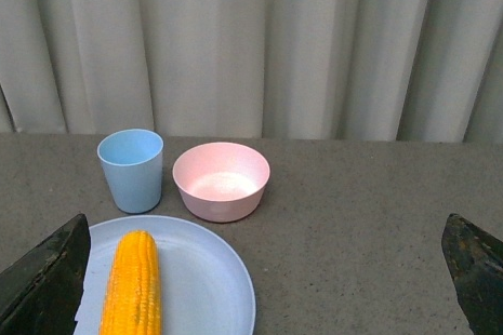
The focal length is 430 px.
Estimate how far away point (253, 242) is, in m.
0.484
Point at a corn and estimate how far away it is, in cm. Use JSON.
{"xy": [130, 307], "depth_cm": 35.2}
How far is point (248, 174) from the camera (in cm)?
56.6
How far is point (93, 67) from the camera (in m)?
0.615
